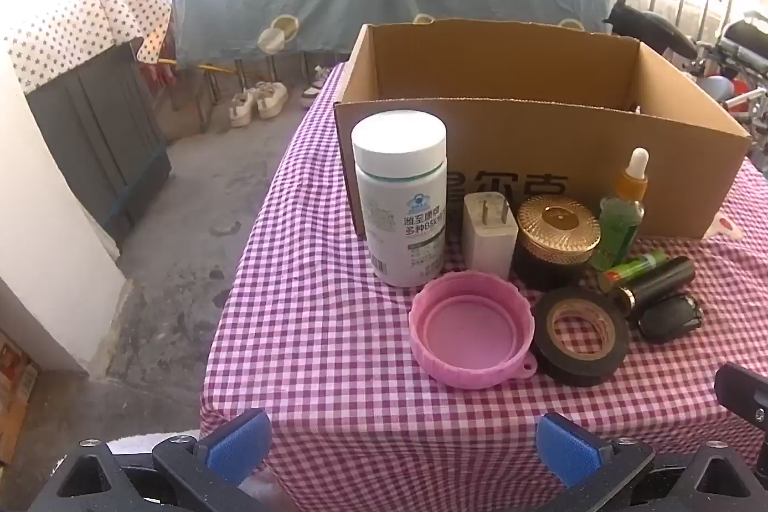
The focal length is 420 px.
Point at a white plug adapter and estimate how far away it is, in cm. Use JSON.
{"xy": [489, 232], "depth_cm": 23.2}
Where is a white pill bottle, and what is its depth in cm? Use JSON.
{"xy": [399, 196], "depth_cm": 20.8}
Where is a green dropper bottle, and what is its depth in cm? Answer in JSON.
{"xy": [622, 218], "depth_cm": 23.3}
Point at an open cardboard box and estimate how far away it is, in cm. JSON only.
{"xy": [541, 141], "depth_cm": 22.9}
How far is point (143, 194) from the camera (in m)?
1.031
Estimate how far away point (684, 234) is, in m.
0.285
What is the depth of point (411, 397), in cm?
22.3
